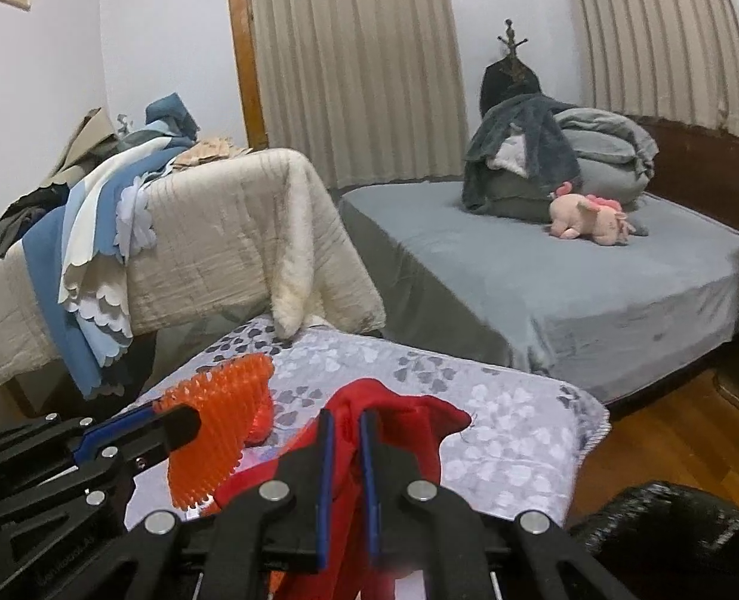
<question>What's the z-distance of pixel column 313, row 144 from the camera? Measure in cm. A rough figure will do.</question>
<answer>232 centimeters</answer>
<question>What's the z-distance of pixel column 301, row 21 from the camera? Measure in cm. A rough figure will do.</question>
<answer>190 centimeters</answer>
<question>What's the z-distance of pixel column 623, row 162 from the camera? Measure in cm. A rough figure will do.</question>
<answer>104 centimeters</answer>
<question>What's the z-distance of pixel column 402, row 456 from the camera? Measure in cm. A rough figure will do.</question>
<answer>9 centimeters</answer>
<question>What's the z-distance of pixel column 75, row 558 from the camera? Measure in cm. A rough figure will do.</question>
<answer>5 centimeters</answer>
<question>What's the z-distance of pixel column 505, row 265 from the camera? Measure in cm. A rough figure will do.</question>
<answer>88 centimeters</answer>
